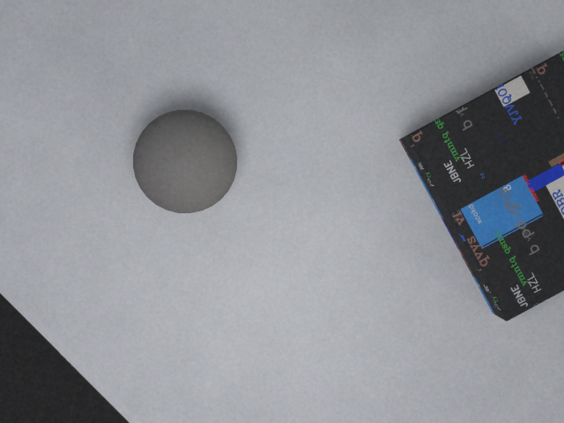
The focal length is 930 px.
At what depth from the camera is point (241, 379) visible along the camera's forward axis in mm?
407

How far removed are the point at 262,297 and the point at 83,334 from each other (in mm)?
80

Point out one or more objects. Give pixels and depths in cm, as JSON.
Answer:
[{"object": "box", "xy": [535, 185], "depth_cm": 37.7}, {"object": "ball", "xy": [184, 161], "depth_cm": 36.3}]

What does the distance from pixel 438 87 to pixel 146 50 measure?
128 millimetres

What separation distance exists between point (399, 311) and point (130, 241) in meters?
0.121

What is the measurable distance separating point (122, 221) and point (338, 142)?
0.330ft

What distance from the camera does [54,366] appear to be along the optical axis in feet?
2.382

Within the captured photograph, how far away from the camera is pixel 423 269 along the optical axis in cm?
40.5

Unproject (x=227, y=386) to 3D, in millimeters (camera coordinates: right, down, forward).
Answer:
(-24, 76, 407)

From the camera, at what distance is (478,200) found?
14.84 inches

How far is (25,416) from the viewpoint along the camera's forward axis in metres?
0.727

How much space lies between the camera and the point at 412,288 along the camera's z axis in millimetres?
406

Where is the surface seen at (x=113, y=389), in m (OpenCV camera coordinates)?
(-0.074, 0.078, 0.407)

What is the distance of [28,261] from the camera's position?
407 mm

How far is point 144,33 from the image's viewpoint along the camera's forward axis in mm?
405
